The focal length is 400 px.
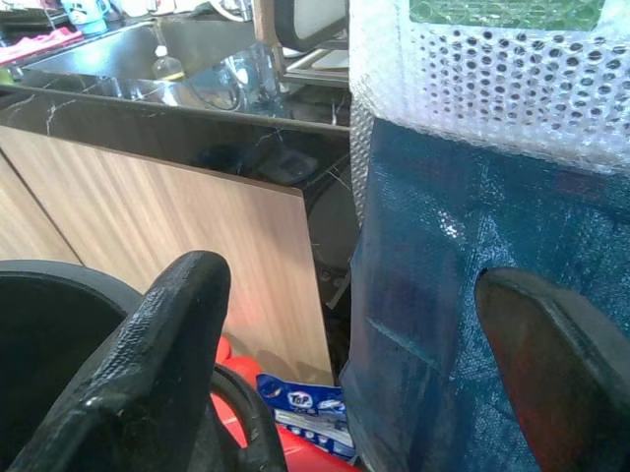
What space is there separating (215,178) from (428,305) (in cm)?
38.5

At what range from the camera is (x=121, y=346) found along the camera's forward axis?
0.062 meters

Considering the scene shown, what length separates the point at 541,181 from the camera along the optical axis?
8.63 inches

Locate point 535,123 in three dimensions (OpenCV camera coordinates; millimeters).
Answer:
(109, -57, 197)

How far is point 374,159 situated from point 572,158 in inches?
5.62

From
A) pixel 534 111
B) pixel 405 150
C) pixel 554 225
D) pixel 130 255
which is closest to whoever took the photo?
pixel 534 111

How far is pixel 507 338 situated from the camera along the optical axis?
8.6 centimetres

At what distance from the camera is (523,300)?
0.080 m

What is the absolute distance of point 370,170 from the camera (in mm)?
326

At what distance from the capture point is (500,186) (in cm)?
23.8

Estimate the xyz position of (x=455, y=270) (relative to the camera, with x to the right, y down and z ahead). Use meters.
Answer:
(0.099, 0.025, 0.288)

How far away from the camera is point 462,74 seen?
20.4cm

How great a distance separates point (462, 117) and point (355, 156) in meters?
0.163

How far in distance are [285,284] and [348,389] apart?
197 mm

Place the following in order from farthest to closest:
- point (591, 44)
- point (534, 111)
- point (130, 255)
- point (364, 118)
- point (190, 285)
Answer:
point (130, 255)
point (364, 118)
point (534, 111)
point (591, 44)
point (190, 285)

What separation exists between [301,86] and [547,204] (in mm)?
372

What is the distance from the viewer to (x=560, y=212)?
0.224m

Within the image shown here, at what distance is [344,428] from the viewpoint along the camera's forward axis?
2.457 feet

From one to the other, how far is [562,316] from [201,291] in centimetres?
6.8

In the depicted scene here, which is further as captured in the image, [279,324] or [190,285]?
[279,324]

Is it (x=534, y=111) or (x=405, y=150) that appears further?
(x=405, y=150)

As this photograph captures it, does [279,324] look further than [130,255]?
No

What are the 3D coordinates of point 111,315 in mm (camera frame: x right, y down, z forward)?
(-87, 33, 165)
